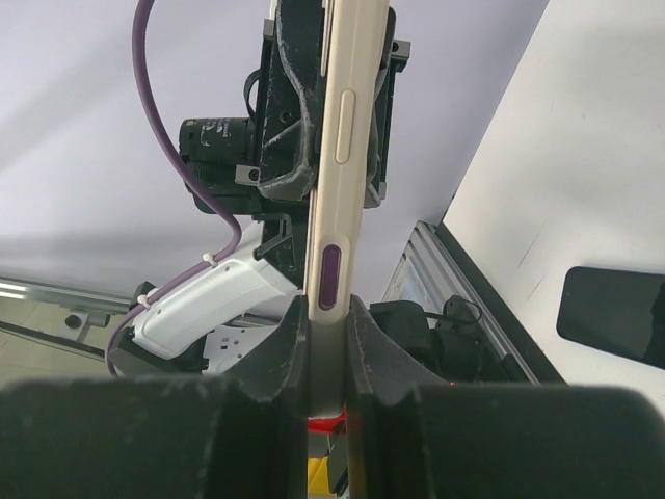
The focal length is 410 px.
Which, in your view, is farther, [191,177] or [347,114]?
[191,177]

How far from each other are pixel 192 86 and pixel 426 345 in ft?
1.586

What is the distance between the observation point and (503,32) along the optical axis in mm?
603

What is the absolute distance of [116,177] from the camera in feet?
2.103

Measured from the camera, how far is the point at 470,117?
0.668 meters

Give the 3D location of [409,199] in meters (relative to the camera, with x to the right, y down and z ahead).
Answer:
(0.138, -0.101, 0.737)

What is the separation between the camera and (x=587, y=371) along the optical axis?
36.2cm

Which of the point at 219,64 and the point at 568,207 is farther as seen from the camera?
the point at 219,64

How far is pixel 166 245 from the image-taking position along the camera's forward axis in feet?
2.356

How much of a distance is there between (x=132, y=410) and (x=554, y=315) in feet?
1.485

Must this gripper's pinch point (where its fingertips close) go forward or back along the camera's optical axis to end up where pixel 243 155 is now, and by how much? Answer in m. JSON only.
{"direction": "forward", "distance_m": 0.125}

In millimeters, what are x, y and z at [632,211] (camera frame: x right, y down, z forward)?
(262, -38, 352)

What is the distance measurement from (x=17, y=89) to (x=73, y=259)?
11.10 inches

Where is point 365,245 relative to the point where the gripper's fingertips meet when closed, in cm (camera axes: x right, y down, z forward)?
(6.2, -3.5, 63.0)

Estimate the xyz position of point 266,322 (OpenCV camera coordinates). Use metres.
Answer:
(-0.127, 0.128, 0.764)

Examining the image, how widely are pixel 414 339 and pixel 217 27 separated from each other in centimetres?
48.7

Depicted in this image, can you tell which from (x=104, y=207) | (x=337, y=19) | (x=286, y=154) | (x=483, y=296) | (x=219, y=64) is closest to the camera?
(x=337, y=19)

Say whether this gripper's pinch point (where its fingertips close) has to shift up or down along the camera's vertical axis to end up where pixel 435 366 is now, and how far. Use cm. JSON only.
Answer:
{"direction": "down", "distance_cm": 10.9}

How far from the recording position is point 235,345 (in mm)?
452

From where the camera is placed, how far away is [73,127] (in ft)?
1.946

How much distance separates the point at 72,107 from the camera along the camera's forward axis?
22.81 inches

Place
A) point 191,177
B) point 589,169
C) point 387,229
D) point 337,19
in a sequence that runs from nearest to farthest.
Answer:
point 337,19 < point 191,177 < point 589,169 < point 387,229

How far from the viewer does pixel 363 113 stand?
0.103 m

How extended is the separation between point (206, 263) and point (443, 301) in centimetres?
37.5

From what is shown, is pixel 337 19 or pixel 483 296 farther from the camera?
pixel 483 296

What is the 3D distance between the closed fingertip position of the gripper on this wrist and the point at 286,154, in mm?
77

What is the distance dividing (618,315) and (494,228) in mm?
222
